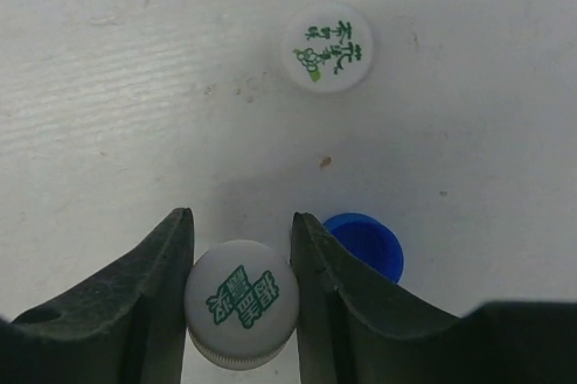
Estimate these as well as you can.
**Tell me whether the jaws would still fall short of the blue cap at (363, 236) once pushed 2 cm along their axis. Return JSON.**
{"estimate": false}

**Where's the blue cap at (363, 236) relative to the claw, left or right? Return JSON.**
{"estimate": "right"}

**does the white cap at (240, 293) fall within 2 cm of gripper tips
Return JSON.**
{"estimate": false}

